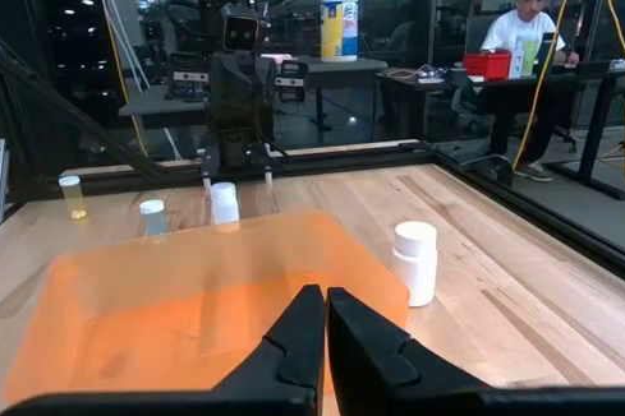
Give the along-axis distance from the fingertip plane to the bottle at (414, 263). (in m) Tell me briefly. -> Roughly 0.23 meters.
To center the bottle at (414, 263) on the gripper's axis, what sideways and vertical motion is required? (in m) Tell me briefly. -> It's 0.10 meters right and 0.10 meters down.
